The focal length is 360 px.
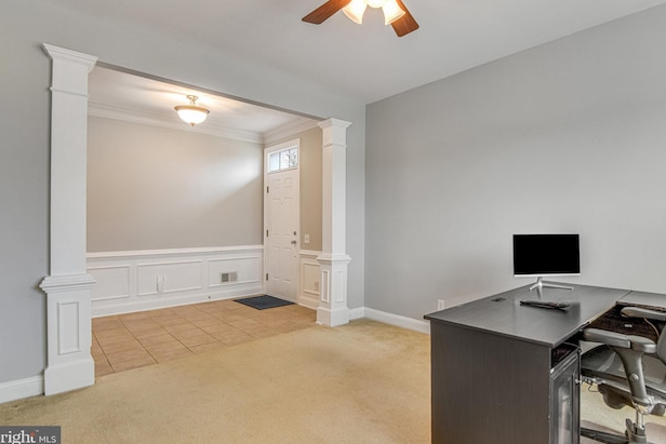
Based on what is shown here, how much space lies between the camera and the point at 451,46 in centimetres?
310

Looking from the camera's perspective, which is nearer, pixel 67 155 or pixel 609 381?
pixel 609 381

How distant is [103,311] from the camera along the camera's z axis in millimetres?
4670

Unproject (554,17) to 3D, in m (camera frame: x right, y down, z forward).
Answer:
(1.63, -1.51, 2.64)

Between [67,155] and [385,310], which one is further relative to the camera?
[385,310]

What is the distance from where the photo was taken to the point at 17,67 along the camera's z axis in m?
2.43

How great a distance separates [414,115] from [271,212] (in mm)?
3004

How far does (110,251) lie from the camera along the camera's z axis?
476 cm

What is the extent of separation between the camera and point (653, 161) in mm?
2518

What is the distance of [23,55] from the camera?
8.02 feet

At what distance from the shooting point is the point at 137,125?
494 centimetres

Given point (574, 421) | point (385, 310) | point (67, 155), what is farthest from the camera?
point (385, 310)

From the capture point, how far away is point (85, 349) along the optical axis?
8.70 ft

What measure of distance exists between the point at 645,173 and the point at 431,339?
82.2 inches

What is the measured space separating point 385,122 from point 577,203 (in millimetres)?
2258

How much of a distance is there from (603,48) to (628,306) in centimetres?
193

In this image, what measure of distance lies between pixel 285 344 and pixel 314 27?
9.51 ft

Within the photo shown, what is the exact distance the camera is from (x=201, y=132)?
553 centimetres

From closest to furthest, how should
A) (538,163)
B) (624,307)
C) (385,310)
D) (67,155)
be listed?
(624,307) < (67,155) < (538,163) < (385,310)

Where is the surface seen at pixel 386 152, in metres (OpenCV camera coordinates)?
(0.65, -0.84, 4.33)

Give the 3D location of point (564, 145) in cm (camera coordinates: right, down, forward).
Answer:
(189, -62, 292)

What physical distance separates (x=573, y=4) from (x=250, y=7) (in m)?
2.26
